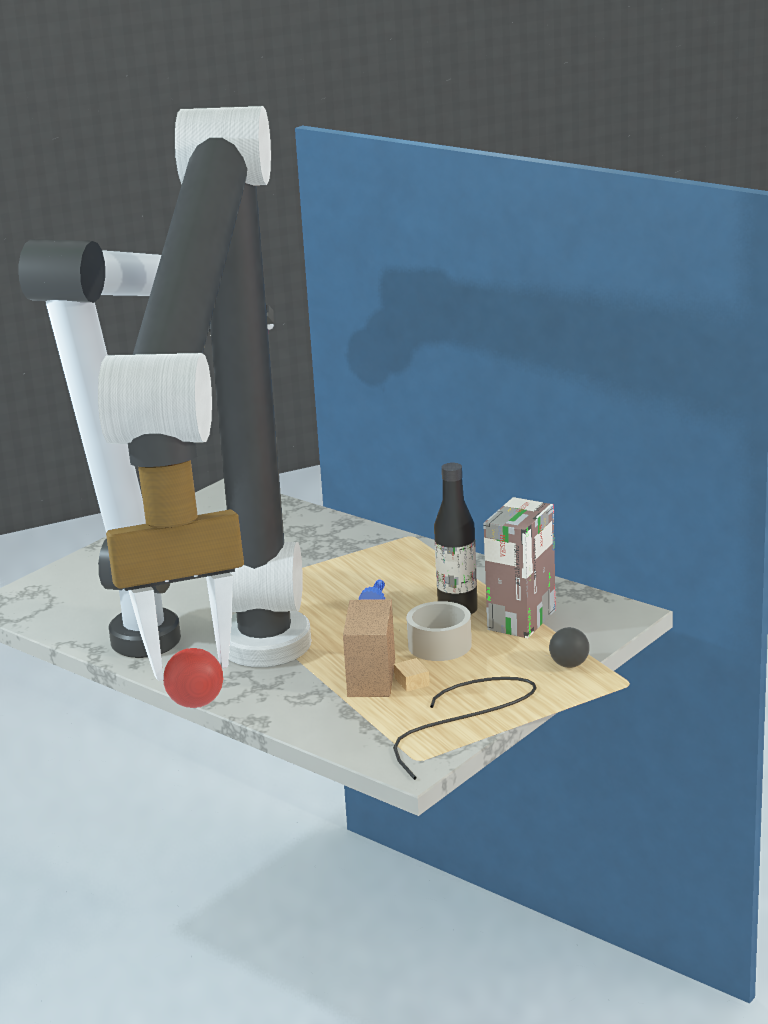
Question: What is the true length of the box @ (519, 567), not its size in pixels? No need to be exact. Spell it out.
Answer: twenty centimetres

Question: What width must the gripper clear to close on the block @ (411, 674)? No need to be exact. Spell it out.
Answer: five centimetres

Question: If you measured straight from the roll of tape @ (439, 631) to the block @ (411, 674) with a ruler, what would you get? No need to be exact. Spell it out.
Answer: nine centimetres

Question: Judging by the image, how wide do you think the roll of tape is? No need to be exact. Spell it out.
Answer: nine centimetres

